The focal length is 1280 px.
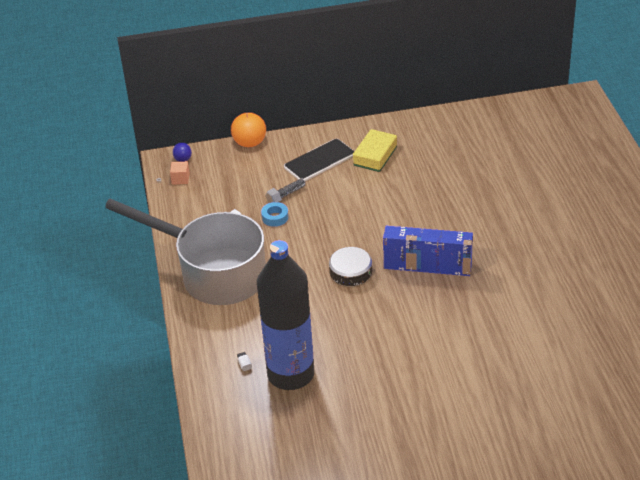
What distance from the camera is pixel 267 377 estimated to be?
2345mm

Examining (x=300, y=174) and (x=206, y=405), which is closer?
(x=206, y=405)

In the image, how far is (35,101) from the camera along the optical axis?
14.425ft

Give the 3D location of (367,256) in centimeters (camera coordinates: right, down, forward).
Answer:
(9.4, 3.3, 252.4)

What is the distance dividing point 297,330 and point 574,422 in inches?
20.03

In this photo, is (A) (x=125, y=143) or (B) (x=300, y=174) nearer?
(B) (x=300, y=174)

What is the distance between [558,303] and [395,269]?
0.326m

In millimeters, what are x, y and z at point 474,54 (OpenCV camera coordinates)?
(376, -452, 3118)

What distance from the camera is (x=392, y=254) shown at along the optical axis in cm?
251.6

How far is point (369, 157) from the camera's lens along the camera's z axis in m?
2.762

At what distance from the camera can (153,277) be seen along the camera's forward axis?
3.706m

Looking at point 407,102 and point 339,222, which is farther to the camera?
point 407,102

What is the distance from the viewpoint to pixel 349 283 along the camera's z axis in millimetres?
2503

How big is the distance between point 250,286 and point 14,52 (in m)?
2.477

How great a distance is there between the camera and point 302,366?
228.9 centimetres

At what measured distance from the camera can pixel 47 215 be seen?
3.938 meters

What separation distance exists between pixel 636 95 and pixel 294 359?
7.778 feet
